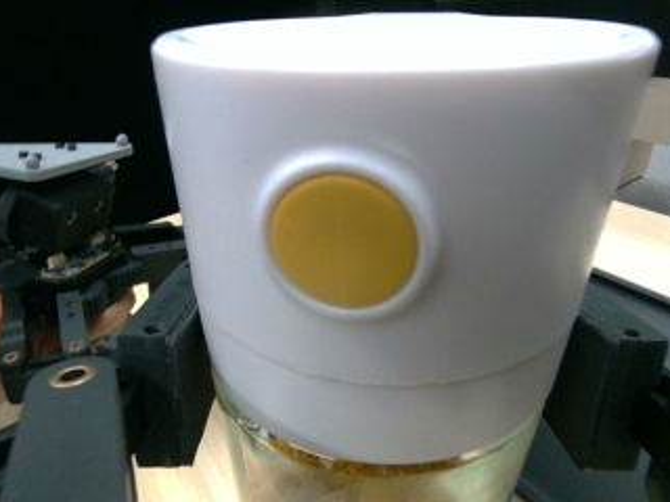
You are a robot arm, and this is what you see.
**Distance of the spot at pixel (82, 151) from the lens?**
~23.3 cm

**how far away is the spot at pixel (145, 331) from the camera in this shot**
~7.2 cm

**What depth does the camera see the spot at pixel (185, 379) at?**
~7.4 cm

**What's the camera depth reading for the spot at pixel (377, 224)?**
~4.8 cm

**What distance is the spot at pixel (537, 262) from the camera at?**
~5.4 cm

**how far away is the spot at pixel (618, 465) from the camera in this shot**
~7.8 cm

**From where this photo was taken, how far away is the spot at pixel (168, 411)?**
~7.3 cm

